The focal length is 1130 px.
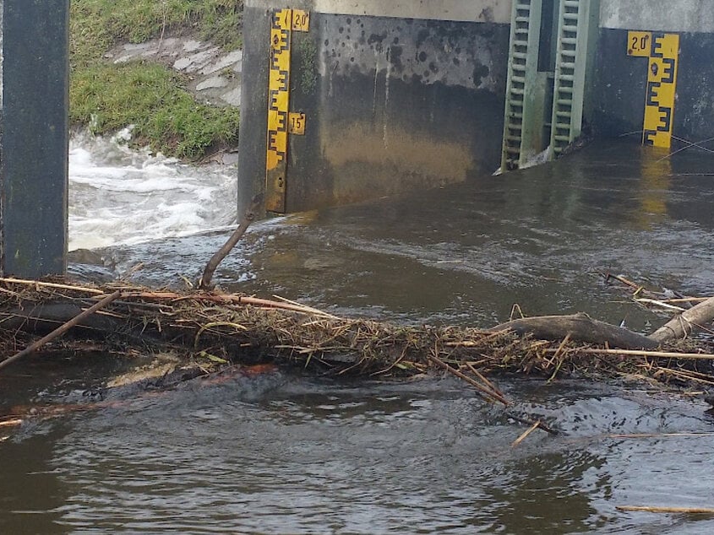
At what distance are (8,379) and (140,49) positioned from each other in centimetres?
1532

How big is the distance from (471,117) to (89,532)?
8.19m

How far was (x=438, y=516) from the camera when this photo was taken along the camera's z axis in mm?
3186

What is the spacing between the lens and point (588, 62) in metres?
10.8

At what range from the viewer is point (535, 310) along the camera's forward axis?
5.59 meters

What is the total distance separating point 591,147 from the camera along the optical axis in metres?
10.6

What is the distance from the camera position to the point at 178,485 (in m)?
3.37

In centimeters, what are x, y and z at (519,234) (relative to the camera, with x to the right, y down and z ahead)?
(106, -22, 740)

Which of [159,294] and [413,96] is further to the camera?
[413,96]

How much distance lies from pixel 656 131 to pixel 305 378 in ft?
23.7

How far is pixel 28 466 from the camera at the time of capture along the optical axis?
3.49 metres

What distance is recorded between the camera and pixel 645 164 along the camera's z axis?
9879 millimetres

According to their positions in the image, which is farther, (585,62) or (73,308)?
(585,62)

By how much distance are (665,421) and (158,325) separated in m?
1.98

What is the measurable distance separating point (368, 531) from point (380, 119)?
318 inches

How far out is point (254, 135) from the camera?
37.9ft

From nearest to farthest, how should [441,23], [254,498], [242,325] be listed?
[254,498], [242,325], [441,23]

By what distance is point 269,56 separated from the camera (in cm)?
1119

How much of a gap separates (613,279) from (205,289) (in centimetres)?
258

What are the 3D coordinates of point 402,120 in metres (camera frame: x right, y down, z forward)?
(0.44, -1.41, 10.80)

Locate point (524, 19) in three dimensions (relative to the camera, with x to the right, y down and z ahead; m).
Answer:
(1.56, -2.31, 10.54)

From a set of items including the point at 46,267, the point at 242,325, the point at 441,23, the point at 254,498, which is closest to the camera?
the point at 254,498

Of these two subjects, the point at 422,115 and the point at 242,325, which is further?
the point at 422,115
